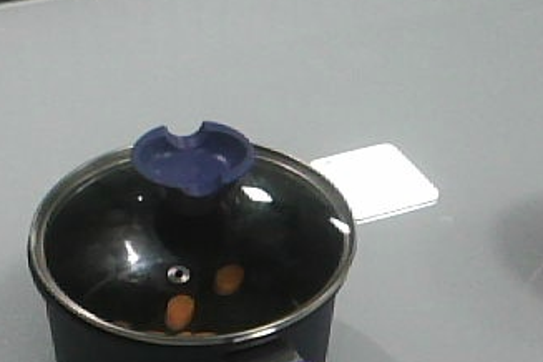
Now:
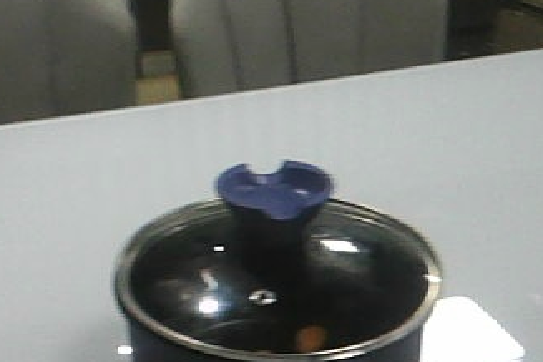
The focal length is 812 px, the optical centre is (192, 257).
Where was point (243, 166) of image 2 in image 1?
[162, 129]
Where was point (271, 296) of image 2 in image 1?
[187, 273]
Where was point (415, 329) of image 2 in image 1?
[326, 300]
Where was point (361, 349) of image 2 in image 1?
[273, 327]
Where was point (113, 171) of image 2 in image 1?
[31, 78]
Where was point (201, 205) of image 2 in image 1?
[119, 154]
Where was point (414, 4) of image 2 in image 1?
out of view
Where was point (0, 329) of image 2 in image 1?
out of view
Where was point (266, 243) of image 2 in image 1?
[183, 212]
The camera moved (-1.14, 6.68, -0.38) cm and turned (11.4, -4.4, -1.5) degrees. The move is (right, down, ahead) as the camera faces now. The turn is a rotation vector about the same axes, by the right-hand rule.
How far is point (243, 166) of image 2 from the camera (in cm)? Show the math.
In image 1: (162, 129)
Lens distortion: small
Corrected for the turn = (162, 129) rotated by (-11.4, 4.4, 1.5) degrees = (226, 292)
Shift in y = 292 - 166 = 126 px
Pixels from centre = 292 - 257 = 35 px
Depth = (focal length * move down - pixels from centre * move ahead) / shift = (812 * 6.68 - 35 * (-0.38)) / 126 = (5424.16 - (-13.3)) / 126 = 5437.46 / 126 = 43.2 cm
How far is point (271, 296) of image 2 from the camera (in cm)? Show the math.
In image 1: (187, 273)
Lens distortion: small
Corrected for the turn = (187, 273) rotated by (-11.4, 4.4, 1.5) degrees = (248, 438)
Shift in y = 438 - 296 = 142 px
Pixels from centre = 438 - 257 = 181 px
Depth = (focal length * move down - pixels from centre * move ahead) / shift = (812 * 6.68 - 181 * (-0.38)) / 142 = (5424.16 - (-68.78)) / 142 = 5492.94 / 142 = 38.7 cm
